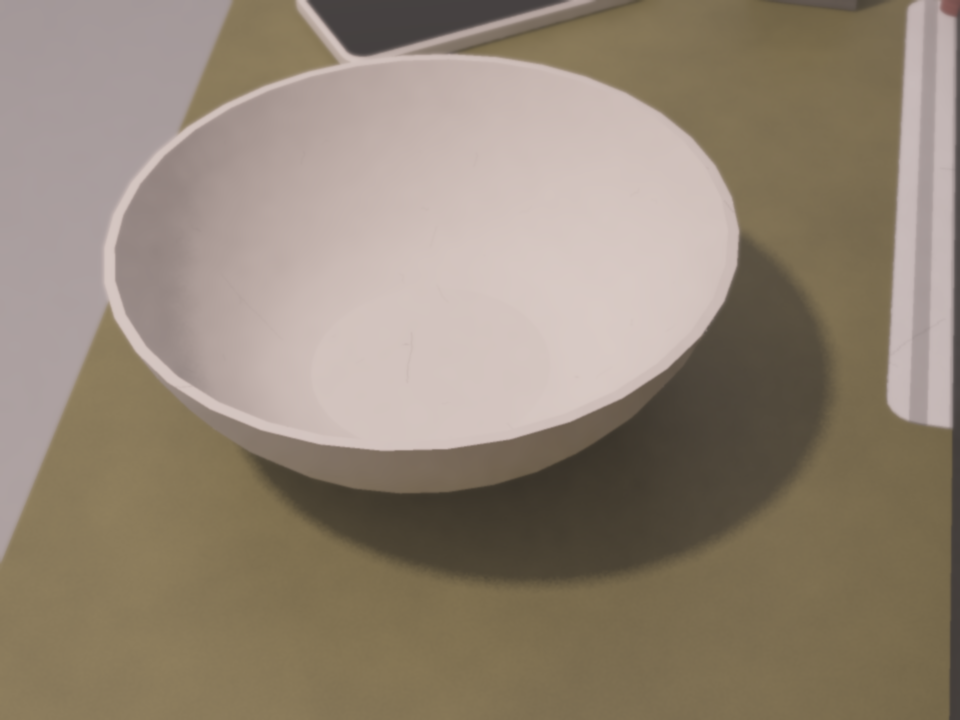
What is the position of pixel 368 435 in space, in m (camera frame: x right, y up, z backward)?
(-0.032, -0.022, -0.440)

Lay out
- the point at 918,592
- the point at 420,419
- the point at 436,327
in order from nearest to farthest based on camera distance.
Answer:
the point at 918,592
the point at 420,419
the point at 436,327

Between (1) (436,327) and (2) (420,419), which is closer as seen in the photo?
(2) (420,419)

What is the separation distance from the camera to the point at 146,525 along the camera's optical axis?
1.387 ft

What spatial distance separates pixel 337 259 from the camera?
1.607ft

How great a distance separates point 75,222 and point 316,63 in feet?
4.208

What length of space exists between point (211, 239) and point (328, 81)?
6.5cm

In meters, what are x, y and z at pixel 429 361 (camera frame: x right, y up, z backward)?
(-0.015, 0.000, -0.463)

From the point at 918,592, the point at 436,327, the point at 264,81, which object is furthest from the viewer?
the point at 264,81

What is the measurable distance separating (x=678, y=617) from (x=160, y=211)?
19.2 centimetres

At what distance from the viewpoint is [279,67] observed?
23.44 inches

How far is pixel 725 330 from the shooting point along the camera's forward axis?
47.6cm

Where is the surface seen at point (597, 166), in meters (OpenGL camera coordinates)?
(0.037, 0.061, -0.479)

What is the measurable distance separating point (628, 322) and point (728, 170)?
0.109 metres

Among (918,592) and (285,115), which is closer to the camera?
(918,592)

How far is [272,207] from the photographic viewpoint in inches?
18.99

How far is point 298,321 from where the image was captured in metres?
0.475

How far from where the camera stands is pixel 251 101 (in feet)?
1.553

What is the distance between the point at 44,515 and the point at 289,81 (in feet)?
0.510

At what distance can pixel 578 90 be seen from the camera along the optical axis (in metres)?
0.477

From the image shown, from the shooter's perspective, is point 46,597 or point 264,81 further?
point 264,81

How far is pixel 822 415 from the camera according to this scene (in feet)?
1.467

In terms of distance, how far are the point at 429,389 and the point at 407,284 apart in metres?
0.049
